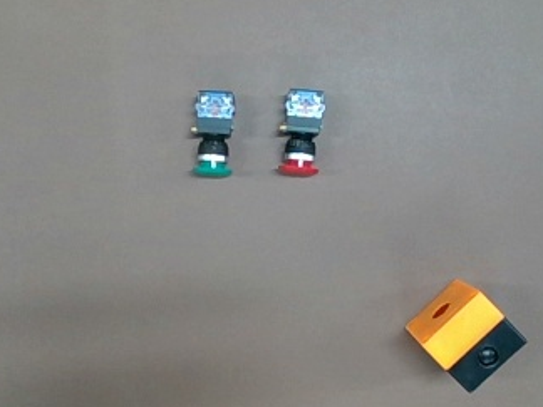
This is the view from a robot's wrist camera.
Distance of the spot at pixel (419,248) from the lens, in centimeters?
65 cm.

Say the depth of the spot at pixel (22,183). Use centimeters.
65 cm.

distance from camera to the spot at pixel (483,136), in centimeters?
65 cm.

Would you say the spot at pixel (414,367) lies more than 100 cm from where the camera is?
No.

